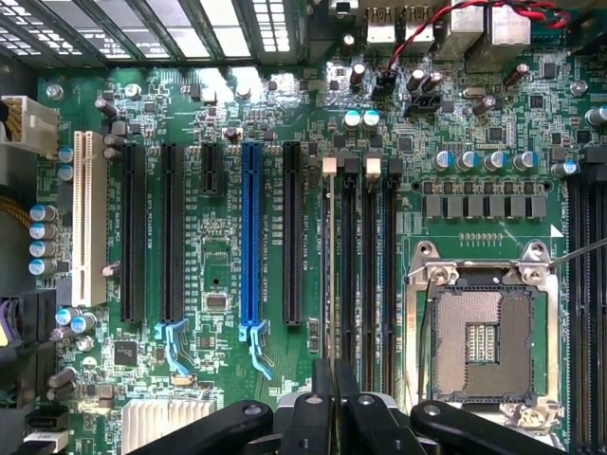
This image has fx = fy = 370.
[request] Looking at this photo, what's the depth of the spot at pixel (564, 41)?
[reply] 188 mm
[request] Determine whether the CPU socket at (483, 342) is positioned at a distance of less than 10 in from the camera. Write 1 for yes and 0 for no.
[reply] 1
